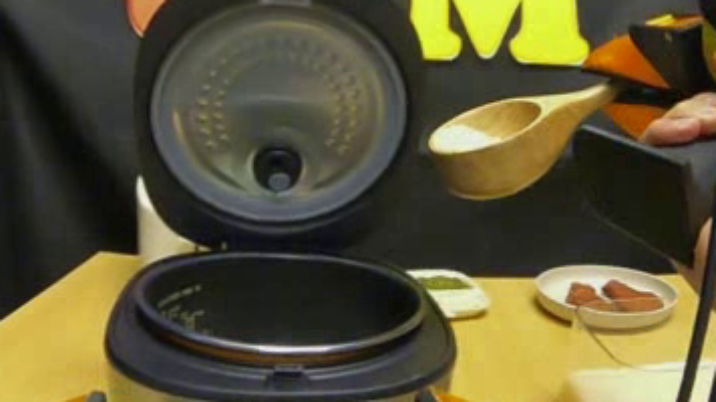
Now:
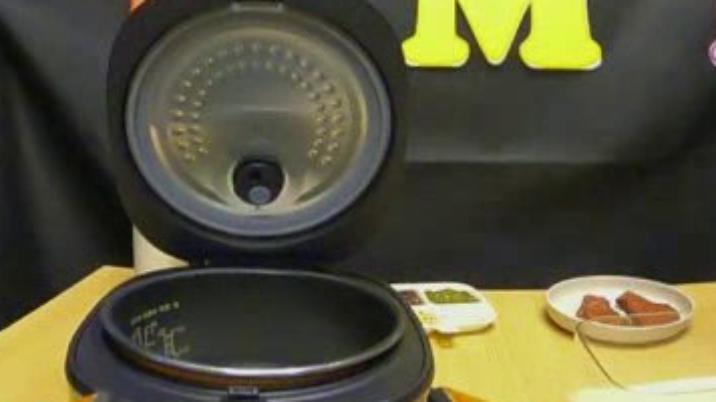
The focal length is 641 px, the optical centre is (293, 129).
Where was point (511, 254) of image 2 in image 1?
[501, 243]
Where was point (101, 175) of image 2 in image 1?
[98, 163]
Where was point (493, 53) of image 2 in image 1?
[484, 47]
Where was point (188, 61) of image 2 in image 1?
[214, 51]
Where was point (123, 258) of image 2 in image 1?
[124, 245]
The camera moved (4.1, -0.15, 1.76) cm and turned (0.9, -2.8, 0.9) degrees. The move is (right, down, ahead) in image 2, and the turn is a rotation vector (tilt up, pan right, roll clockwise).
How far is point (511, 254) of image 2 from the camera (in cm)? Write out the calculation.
Same point in image 1: (501, 243)
Lens distortion: too large to triangulate
Depth by eye: about 102.4 cm
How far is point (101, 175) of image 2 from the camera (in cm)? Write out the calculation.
Same point in image 1: (98, 163)
Lens distortion: too large to triangulate
Depth by eye: about 101.7 cm
